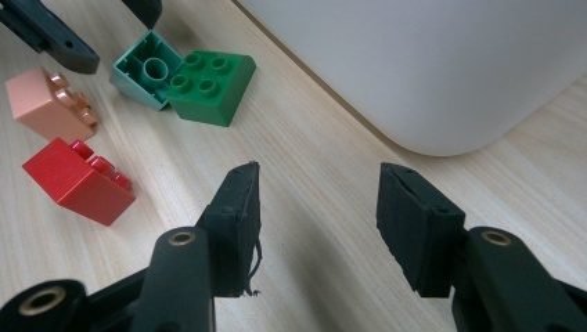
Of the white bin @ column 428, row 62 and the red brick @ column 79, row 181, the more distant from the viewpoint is the red brick.
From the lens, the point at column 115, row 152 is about 0.168 m away.
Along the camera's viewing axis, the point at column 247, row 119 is 0.168 m out.
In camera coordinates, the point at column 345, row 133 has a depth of 0.157 m.
